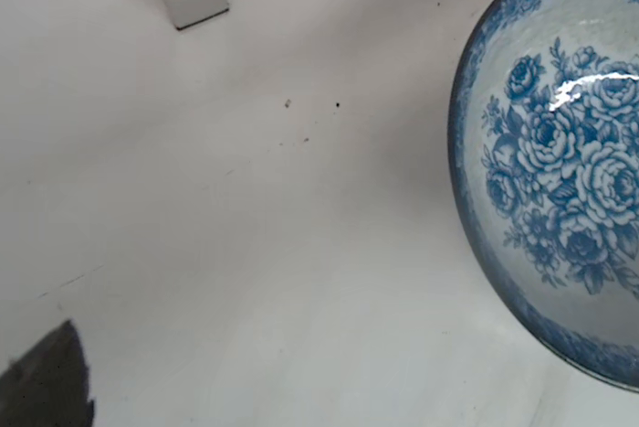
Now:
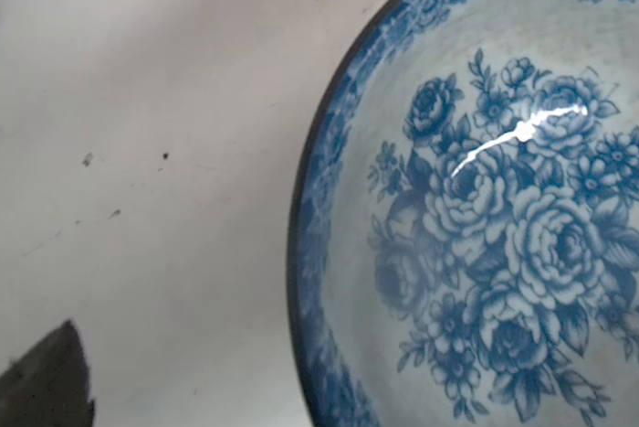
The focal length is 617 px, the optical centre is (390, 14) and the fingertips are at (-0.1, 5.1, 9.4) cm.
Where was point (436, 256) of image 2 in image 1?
[526, 182]
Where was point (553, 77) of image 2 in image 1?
[610, 62]
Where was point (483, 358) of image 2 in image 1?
[561, 253]
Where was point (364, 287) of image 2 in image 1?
[480, 190]
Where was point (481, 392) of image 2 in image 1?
[560, 273]
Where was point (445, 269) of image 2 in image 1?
[533, 192]
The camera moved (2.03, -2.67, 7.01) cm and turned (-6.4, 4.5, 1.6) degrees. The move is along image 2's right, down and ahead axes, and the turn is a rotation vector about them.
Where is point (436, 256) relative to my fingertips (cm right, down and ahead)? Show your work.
Match in image 1: (526, 182)
Lens distortion: small
Without the rotation = (526, 182) rotated by (6.4, -4.5, -1.6) degrees = (477, 105)
Disparity in y = 105 − 256 = -151 px
Pixels from centre = 105 − 14 = 91 px
Depth = (focal length × move down − pixels from centre × move ahead) / disparity = (617 × (-2.67) − 91 × 7.01) / (-151) = (-1647.39 − 637.91) / (-151) = -2285.3 / (-151) = 15.1 cm
Right of the camera ≈ 1.1 cm
Down from the camera ≈ 5.6 cm
Offset = (right, down, depth) − fingertips = (1.1, 5.6, 15.1) − (-0.1, 5.1, 9.4) = (1.2, 0.5, 5.7) cm
Between the fingers? no
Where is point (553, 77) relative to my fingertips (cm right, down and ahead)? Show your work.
Match in image 1: (610, 62)
Lens distortion: small
Without the rotation = (610, 62) rotated by (6.4, -4.5, -1.6) degrees = (557, -13)
Disparity in y = -13 − 77 = -90 px
Pixels from centre = -13 − 14 = -27 px
Depth = (focal length × move down − pixels from centre × move ahead) / disparity = (617 × (-2.67) − (-27) × 7.01) / (-90) = (-1647.39 − (-189.27)) / (-90) = -1458.12 / (-90) = 16.2 cm
Right of the camera ≈ 4.3 cm
Down from the camera ≈ 1.5 cm
Offset = (right, down, depth) − fingertips = (4.3, 1.5, 16.2) − (-0.1, 5.1, 9.4) = (4.4, -3.6, 6.8) cm
Between the fingers? no
